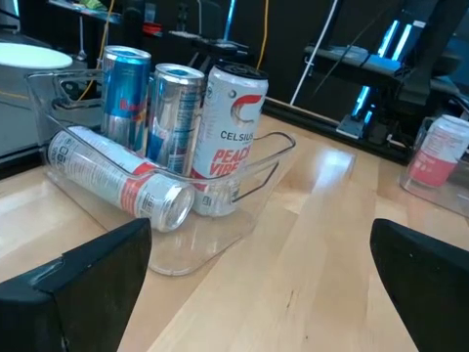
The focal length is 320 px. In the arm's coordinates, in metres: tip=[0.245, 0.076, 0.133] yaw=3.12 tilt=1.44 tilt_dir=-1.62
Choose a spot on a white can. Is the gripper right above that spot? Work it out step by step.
White can: pixel (153, 197)
Going straight down, the gripper lands: below the image
Gap right in the image ≈ -0.056 m
Gap up in the image ≈ 0.160 m
Image right, in the arm's axes = (cos(yaw), sin(yaw)) = (cos(3.12), sin(3.12)) = (-1.000, 0.022)
Image up, in the arm's axes = (-sin(yaw), cos(yaw)) = (-0.022, -1.000)
Move = gap right × image right + gap up × image up = -0.056 × (-1.000, 0.022) + 0.160 × (-0.022, -1.000) = (0.052, -0.161) m
Target = tip + move = (0.245, 0.076) + (0.052, -0.161) = (0.297, -0.085) m
Length of the move = √(0.052² + (-0.161)²) = 0.169 m
Lined up (within 0.02 m)? 0.169 ≥ 0.02, so no
